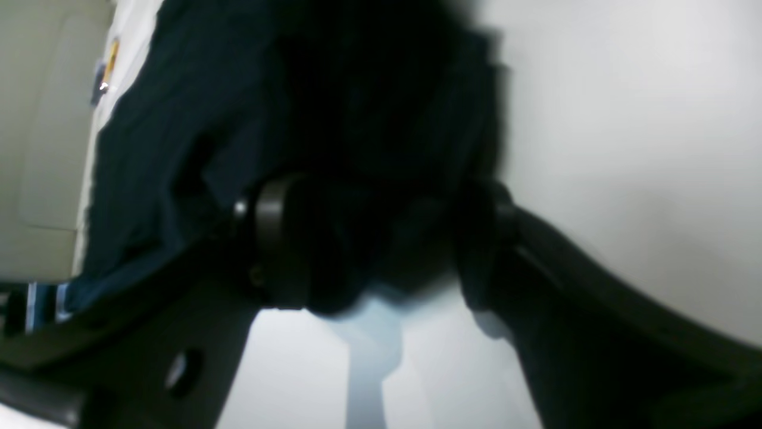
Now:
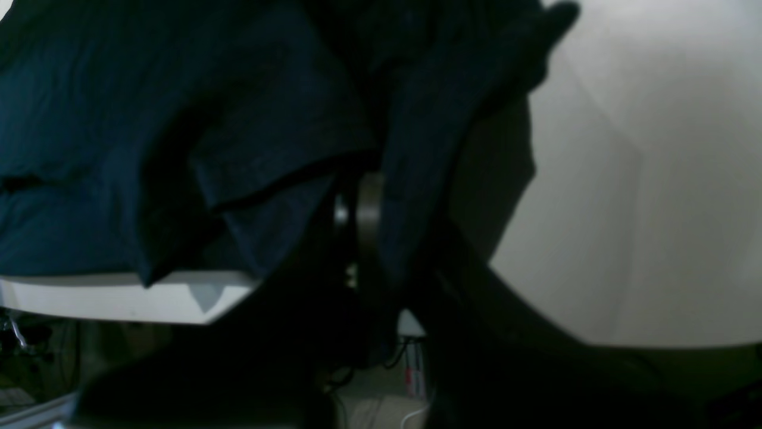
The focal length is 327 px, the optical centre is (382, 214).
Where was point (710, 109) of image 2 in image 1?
out of view
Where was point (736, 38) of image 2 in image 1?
out of view
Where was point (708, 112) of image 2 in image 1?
out of view
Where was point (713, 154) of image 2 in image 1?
out of view
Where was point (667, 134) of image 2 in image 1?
out of view
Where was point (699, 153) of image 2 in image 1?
out of view
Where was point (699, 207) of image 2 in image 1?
out of view
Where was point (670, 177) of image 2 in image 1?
out of view
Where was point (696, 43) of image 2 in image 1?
out of view
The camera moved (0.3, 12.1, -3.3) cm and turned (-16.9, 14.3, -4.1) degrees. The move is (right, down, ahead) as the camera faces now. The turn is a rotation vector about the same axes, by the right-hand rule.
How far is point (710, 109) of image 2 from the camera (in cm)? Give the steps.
In image 1: out of view, so can't triangulate
Depth ~ 10.4 cm
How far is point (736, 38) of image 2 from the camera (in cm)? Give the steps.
In image 1: out of view, so can't triangulate
Depth ~ 10.1 cm
